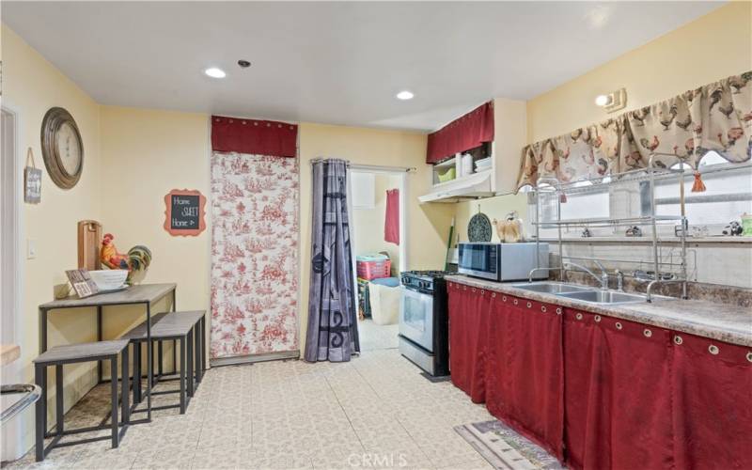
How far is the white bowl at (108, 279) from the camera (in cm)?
292.2
